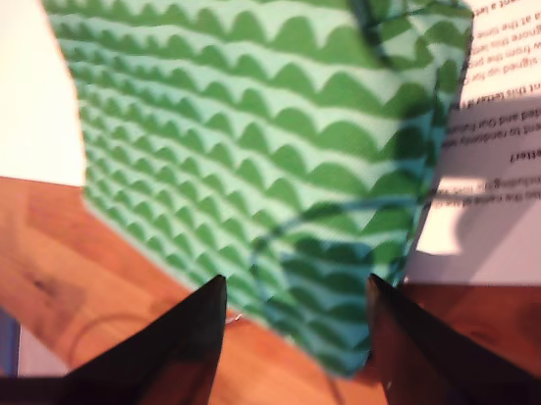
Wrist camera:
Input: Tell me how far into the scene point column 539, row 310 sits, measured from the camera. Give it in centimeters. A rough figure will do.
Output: It's 14 centimeters away.
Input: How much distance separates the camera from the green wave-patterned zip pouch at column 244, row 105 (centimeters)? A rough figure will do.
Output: Roughly 16 centimeters from the viewpoint.
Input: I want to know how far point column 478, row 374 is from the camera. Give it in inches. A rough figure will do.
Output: It's roughly 3 inches from the lens.
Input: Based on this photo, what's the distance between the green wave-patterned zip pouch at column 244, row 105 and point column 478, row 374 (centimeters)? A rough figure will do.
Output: 12 centimeters
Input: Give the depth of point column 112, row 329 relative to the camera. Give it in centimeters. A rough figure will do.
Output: 30 centimeters.
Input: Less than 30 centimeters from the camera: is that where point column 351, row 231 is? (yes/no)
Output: Yes
